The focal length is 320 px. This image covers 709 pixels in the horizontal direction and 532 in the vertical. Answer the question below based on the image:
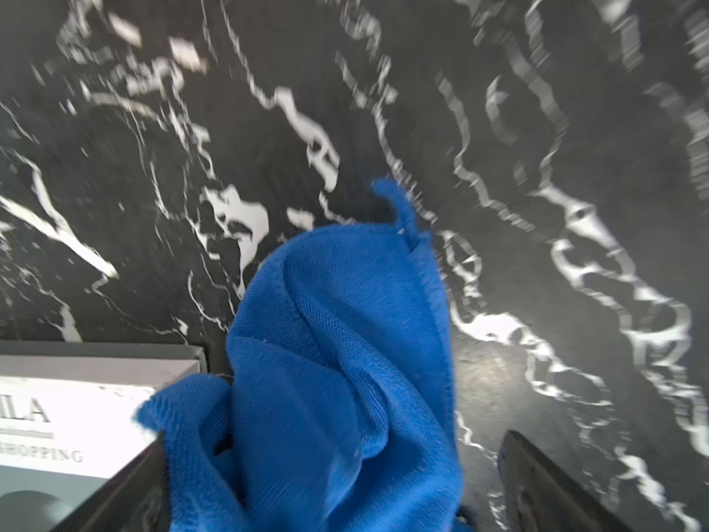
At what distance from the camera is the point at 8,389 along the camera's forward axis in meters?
0.15

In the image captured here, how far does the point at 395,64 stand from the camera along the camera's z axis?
0.499 feet

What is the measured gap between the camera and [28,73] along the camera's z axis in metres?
0.17

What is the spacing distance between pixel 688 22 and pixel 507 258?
116 mm

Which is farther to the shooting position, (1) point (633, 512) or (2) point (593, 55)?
(1) point (633, 512)

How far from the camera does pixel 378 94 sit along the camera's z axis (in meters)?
0.15

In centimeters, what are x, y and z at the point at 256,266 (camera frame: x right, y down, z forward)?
(-5.3, 0.0, 17.1)

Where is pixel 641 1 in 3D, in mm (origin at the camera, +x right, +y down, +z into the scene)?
(122, -105, 142)

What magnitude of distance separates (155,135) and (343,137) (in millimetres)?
100

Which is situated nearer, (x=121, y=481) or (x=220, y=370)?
(x=121, y=481)

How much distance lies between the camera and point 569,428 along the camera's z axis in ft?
0.56

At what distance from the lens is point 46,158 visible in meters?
0.17

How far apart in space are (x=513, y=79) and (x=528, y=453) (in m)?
0.14

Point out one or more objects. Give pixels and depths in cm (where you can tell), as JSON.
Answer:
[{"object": "cloth", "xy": [344, 371]}, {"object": "book", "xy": [18, 422], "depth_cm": 14.9}]

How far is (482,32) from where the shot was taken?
14.8 centimetres

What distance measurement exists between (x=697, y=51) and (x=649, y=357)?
12.8cm

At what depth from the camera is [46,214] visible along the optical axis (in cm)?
17.7

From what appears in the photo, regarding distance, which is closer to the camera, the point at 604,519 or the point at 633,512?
the point at 604,519
